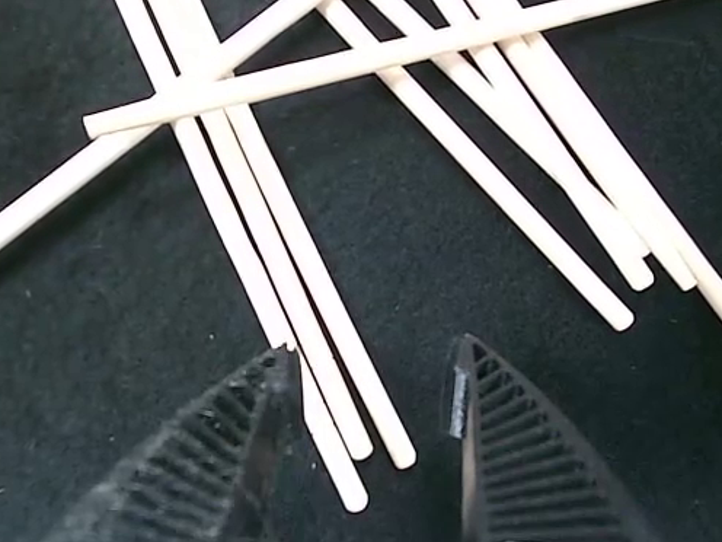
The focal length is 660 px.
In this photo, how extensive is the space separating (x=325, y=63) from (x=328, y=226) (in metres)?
0.039

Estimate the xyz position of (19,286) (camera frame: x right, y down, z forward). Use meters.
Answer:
(-0.081, 0.004, 0.156)

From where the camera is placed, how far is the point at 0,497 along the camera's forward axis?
0.154 meters

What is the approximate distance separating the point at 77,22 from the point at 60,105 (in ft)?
0.067

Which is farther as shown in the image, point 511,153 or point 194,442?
point 511,153

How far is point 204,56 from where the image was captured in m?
0.157

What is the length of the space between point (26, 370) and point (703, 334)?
0.559 feet

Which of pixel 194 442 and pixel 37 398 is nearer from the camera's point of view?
pixel 194 442

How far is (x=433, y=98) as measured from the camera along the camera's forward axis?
6.62 inches

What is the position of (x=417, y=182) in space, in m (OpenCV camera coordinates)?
(0.014, -0.022, 0.168)

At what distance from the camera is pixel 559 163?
16.6 cm

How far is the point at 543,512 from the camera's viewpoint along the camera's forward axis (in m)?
0.093

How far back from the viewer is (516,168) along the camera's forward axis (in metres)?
0.170

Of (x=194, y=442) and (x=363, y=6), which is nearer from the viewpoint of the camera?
(x=194, y=442)

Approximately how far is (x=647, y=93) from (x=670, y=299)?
54mm

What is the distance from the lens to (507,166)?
17.0 cm

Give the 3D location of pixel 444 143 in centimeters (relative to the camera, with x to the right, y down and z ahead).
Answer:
(2.1, -3.2, 16.6)

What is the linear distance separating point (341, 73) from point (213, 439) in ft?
0.297

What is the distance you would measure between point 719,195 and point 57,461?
0.180 m

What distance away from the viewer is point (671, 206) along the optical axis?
0.176 m

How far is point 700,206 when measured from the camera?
0.579 ft
